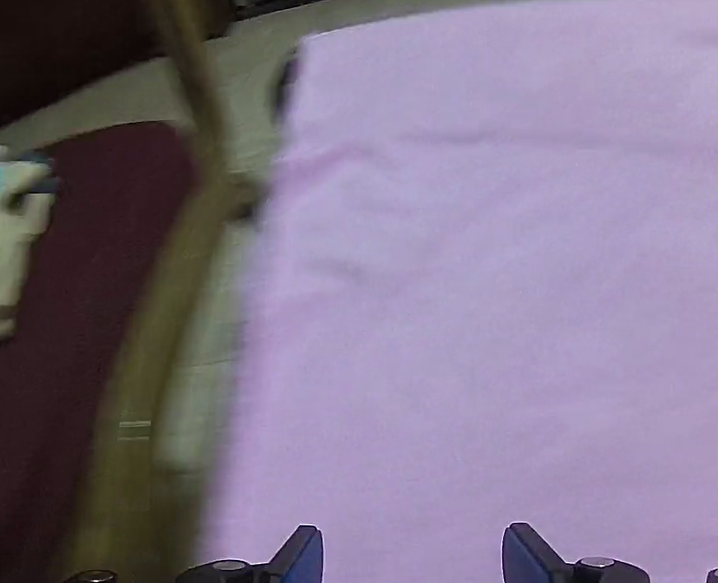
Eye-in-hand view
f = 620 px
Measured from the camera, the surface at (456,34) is 49 centimeters away.
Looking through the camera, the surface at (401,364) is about 24 centimeters away.
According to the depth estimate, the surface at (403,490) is 19 centimeters from the camera.
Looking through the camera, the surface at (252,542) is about 19 centimeters away.
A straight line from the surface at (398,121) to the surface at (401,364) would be 20 centimeters long.
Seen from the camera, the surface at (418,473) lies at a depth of 20 centimeters.
